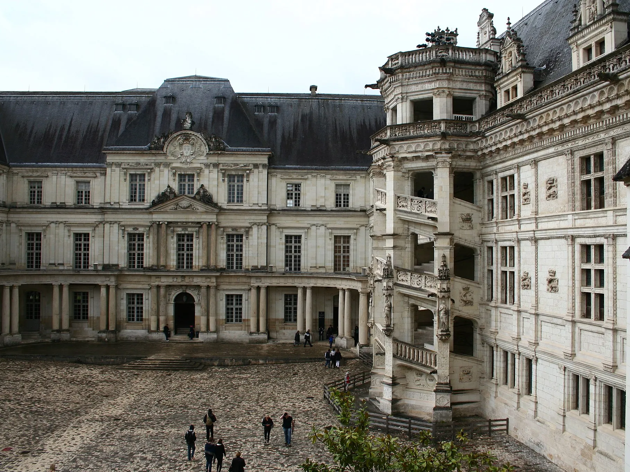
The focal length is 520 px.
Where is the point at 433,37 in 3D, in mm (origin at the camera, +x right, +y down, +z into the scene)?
(5614, -9447, 24688)

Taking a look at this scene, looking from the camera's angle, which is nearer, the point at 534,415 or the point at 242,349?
the point at 534,415

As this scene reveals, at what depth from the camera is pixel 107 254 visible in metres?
42.0

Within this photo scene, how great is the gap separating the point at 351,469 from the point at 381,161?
14608 mm

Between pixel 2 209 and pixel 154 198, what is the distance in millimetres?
11531

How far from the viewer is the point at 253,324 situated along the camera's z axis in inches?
1612

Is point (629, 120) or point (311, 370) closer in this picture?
point (629, 120)

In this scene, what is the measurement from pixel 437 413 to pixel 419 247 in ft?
31.2

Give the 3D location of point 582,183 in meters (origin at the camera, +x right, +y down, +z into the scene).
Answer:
(8.70, -1.73, 16.83)

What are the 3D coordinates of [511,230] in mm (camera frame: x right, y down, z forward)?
(7822, -207, 20635)

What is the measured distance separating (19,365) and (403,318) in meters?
24.6

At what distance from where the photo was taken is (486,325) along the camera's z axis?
879 inches

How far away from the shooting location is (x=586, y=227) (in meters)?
16.3

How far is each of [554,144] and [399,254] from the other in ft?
28.2

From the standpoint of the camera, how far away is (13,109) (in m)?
44.9

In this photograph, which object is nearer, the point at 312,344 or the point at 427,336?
the point at 427,336

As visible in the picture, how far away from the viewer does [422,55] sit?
78.4 ft

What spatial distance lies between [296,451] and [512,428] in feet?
27.5

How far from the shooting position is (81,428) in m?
22.0

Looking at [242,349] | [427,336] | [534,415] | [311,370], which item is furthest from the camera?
[242,349]

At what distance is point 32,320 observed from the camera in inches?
1681

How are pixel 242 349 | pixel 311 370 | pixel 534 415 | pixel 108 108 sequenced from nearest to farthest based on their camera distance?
1. pixel 534 415
2. pixel 311 370
3. pixel 242 349
4. pixel 108 108

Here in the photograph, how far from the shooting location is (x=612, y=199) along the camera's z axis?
15.3 meters
